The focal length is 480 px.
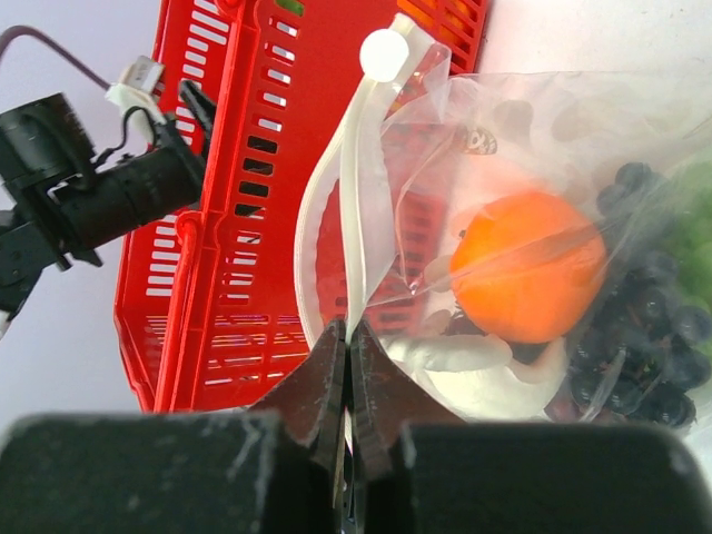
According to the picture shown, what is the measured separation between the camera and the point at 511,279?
0.225 m

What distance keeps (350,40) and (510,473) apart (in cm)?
36.3

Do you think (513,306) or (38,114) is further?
(38,114)

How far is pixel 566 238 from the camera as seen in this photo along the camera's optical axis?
0.230 meters

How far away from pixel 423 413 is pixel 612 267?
20.5 centimetres

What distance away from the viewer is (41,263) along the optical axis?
1.201ft

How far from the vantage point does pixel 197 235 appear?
0.960 ft

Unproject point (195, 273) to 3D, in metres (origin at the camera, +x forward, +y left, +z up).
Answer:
(0.292, 0.099, -0.004)

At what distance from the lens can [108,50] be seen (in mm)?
719

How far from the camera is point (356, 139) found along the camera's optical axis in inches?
5.61

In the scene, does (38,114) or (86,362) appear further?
(86,362)

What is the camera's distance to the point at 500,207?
234mm

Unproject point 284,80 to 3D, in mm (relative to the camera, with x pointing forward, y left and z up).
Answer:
(324, 50, 125)

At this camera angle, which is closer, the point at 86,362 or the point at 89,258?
the point at 89,258

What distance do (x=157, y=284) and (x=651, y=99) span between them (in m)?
0.490

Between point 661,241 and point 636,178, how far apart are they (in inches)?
1.42

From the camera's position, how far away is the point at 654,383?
240 mm
